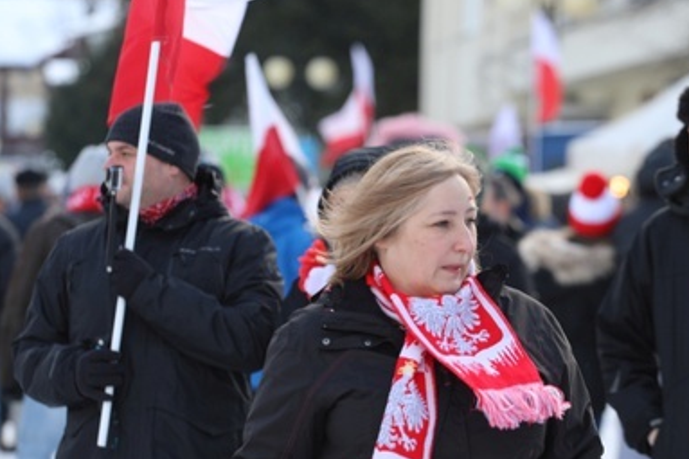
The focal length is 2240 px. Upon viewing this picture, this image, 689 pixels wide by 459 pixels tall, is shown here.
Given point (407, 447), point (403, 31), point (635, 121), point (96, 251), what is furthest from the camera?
point (403, 31)

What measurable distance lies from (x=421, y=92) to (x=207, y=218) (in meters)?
44.5

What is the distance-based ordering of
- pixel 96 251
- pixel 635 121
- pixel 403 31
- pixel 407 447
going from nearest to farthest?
pixel 407 447 < pixel 96 251 < pixel 635 121 < pixel 403 31

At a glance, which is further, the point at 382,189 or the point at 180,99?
the point at 180,99

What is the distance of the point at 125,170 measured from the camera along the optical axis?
254 inches

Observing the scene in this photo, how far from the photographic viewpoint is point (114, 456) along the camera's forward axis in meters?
6.13

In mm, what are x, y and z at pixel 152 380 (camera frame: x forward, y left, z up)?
(6208, 534, -419)

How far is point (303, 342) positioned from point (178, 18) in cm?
252

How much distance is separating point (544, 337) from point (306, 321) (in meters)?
0.51

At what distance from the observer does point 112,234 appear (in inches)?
246

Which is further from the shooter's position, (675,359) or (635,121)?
(635,121)

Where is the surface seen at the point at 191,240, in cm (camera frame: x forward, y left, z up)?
(641, 44, -3)

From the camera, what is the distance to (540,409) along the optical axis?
14.4 ft

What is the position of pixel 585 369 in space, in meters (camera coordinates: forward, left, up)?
(10.47, -1.13, -0.66)

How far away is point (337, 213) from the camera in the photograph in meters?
4.66

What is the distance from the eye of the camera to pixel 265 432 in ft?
14.6

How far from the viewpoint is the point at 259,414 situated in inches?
176

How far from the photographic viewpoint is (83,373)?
19.8ft

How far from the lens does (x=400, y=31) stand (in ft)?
173

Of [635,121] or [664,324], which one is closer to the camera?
[664,324]

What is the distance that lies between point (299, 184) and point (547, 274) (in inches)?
56.1

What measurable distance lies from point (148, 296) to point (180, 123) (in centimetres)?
69

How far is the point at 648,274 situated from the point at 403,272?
2.22 m
